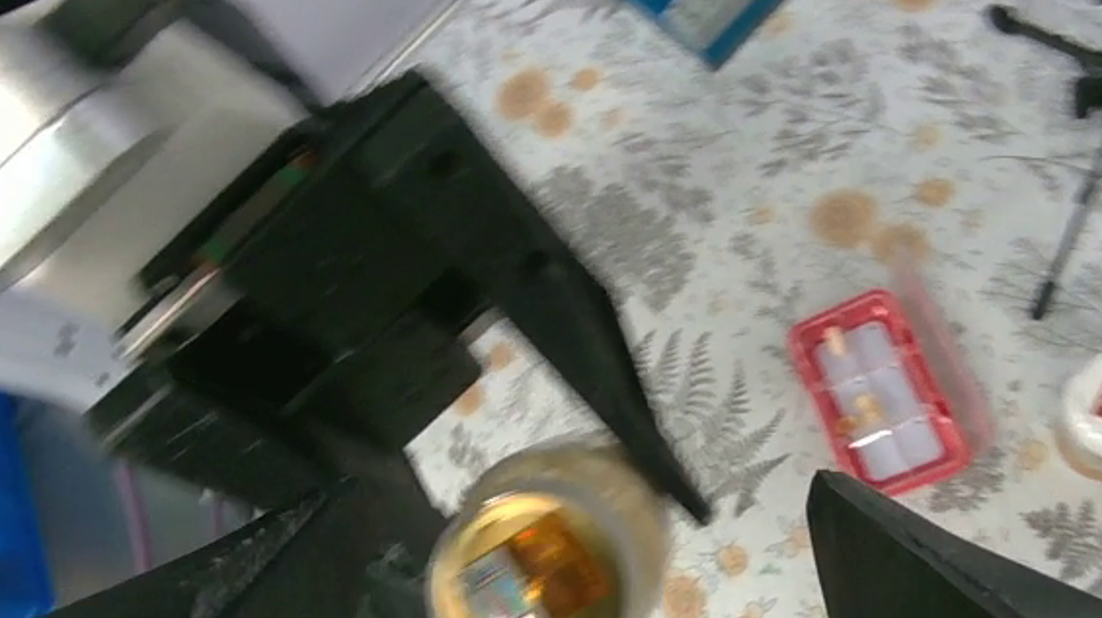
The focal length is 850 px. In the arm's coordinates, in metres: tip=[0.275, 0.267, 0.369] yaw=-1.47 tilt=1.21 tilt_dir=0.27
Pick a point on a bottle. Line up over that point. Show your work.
Bottle: pixel (552, 548)
Going straight down, the gripper lands at: (628, 499)
Gap right in the image ~ -0.012 m
Gap up in the image ~ -0.010 m
Image right, in the arm's axes = (cos(yaw), sin(yaw)) = (cos(-1.47), sin(-1.47)) = (0.101, -0.995)
Image up, in the arm's axes = (-sin(yaw), cos(yaw)) = (0.995, 0.101)
Move = gap right * image right + gap up * image up = -0.012 * (0.101, -0.995) + (-0.010) * (0.995, 0.101) = (-0.011, 0.011) m
Goal = tip + move = (0.275, 0.267) + (-0.011, 0.011) = (0.264, 0.278) m
Length of the move = sqrt((-0.011)**2 + 0.011**2) = 0.016 m
Lined up before the move (within 0.02 m)? 0.016 < 0.02, so yes
